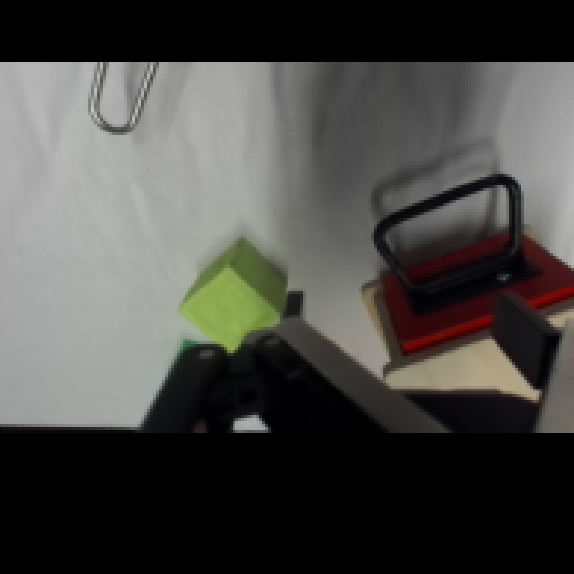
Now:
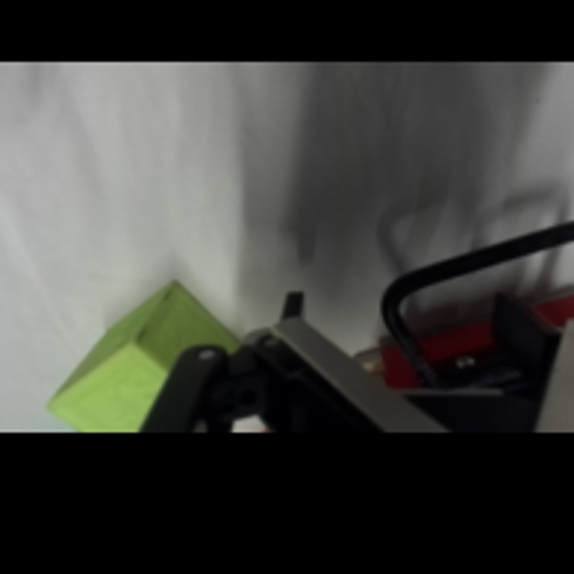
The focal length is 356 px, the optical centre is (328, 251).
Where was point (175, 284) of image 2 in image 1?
[242, 239]
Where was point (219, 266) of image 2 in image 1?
[269, 225]
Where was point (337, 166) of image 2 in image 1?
[340, 154]
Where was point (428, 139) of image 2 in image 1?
[396, 133]
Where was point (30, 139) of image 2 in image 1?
[157, 153]
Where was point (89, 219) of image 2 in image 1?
[189, 199]
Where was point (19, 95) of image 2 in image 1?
[151, 128]
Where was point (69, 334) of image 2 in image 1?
[175, 277]
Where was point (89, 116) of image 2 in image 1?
[191, 136]
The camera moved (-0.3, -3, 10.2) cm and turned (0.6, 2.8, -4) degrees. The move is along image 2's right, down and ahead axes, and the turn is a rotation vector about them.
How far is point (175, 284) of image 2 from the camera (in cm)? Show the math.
Match in image 1: (242, 239)
Lens distortion: small
Corrected for the turn = (242, 239) rotated by (-0.6, -2.8, 4) degrees = (224, 236)
Disparity in x = 224 − 175 = 49 px
Pixels from centre = 224 − 328 = -104 px
Depth = (focal length × move right − pixels from centre × move ahead) ÷ disparity = (356 × (-0.3) − (-104) × 10.2) ÷ 49 = (-106.8 − (-1060.8)) ÷ 49 = 954 ÷ 49 = 19.5 cm
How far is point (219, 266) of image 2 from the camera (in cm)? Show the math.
Match in image 1: (269, 225)
Lens distortion: small
Corrected for the turn = (269, 225) rotated by (-0.6, -2.8, 4) degrees = (253, 224)
Disparity in y = 224 − 266 = -42 px
Pixels from centre = 224 − 251 = -27 px
Depth = (focal length × move down − pixels from centre × move ahead) ÷ disparity = (356 × (-3) − (-27) × 10.2) ÷ (-42) = (-1068 − (-275.4)) ÷ (-42) = -792.6 ÷ (-42) = 18.9 cm
